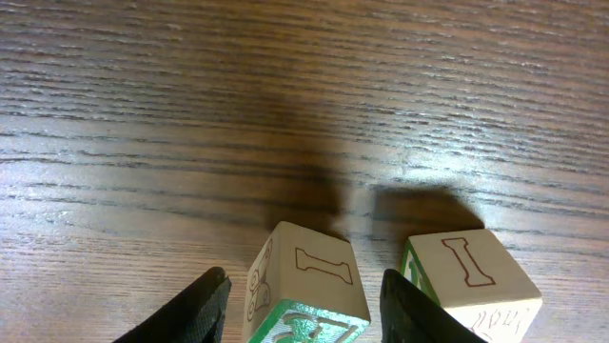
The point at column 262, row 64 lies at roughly 8 centimetres from the camera.
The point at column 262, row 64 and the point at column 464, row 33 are 5 centimetres apart.
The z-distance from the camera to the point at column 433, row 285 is 9 centimetres.
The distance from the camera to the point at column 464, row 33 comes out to 8 centimetres.
